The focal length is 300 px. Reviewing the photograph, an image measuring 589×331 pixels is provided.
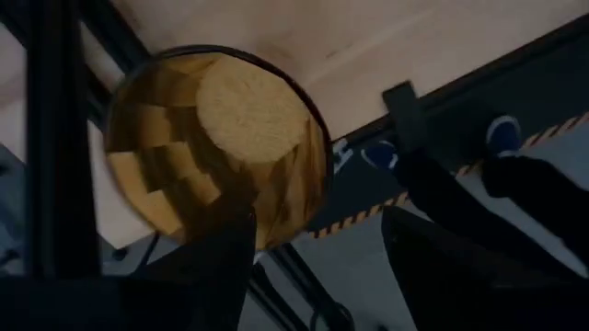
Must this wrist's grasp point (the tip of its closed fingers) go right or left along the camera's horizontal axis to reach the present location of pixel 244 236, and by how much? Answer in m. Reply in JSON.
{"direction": "left", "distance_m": 0.025}

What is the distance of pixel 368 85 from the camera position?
0.859 feet

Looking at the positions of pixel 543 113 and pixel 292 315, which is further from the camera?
pixel 292 315

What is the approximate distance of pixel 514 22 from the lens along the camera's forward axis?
234 millimetres

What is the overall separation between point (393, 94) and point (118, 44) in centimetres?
23.4

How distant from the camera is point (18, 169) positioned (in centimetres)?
31.5

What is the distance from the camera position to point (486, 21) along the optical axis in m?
0.235

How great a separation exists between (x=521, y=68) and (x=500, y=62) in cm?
2.0

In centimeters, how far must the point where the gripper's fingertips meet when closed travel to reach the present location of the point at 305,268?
26.5

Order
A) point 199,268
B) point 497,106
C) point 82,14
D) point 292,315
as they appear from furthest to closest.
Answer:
point 292,315
point 497,106
point 82,14
point 199,268

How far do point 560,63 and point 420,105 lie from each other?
0.381 feet

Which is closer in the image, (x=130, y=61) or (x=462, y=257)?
(x=462, y=257)

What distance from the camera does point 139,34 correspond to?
24.9 centimetres

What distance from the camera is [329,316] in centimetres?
38.5

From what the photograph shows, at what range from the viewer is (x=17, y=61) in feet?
0.852

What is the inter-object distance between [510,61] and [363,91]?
12.2 centimetres

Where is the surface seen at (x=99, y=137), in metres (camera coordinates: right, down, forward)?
(-0.191, -0.030, 0.287)

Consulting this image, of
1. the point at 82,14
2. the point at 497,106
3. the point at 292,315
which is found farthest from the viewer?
the point at 292,315

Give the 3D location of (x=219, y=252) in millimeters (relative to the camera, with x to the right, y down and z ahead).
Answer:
(-18, 20, 69)

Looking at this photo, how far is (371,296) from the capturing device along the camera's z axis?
144.5 cm

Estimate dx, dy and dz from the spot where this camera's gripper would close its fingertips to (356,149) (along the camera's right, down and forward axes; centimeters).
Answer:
(4.7, -3.7, 17.8)

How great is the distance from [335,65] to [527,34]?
0.511ft

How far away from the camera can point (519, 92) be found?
25.9 cm

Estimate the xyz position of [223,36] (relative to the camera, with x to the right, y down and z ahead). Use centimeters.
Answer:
(-6.1, -11.0, 24.7)

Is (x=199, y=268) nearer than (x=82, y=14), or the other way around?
(x=199, y=268)

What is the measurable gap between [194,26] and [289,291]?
30.6 cm

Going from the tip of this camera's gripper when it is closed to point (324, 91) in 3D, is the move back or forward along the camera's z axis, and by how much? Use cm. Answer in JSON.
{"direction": "forward", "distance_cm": 15.7}
